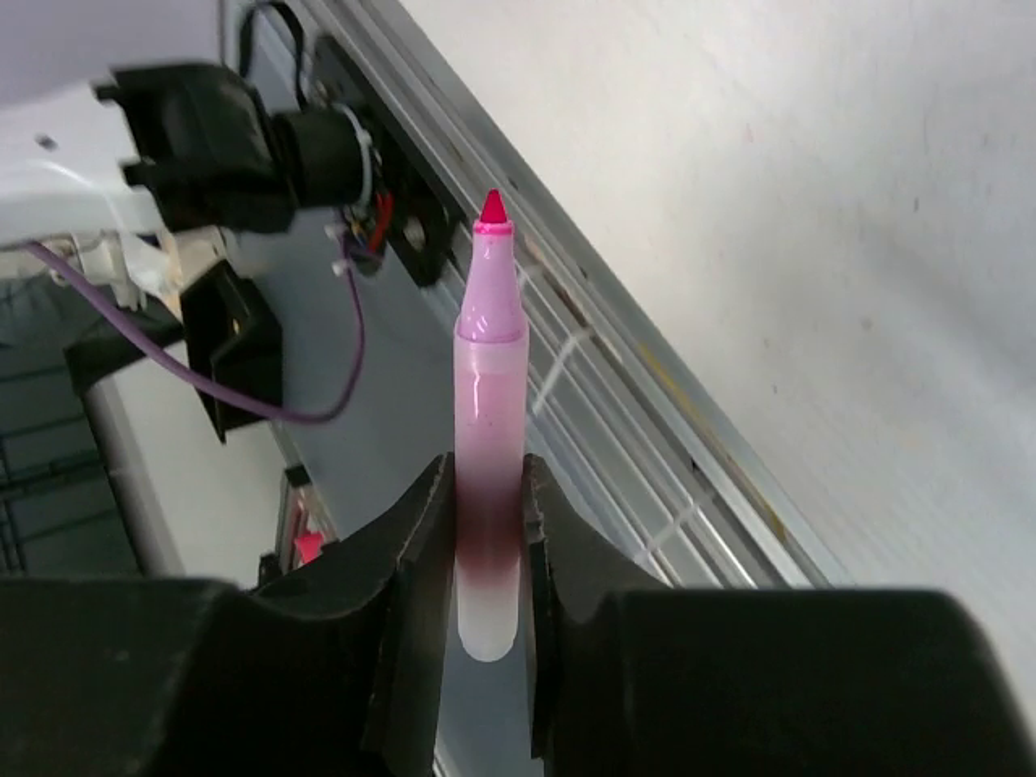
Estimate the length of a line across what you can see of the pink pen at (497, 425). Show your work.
Real size ≈ 1.3 cm
Endpoints: (455, 425), (523, 425)
Apparent size = 523 - 455 = 68 px
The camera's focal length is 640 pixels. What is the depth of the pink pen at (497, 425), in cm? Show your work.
Distance from the camera = focal length * real size / apparent size = 640 * 1.3 / 68 = 12.2 cm
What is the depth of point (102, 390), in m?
2.21
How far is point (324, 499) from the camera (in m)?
0.77
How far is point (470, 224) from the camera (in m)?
0.37
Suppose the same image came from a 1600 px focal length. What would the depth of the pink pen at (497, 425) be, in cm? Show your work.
Distance from the camera = focal length * real size / apparent size = 1600 * 1.3 / 68 = 30.6 cm
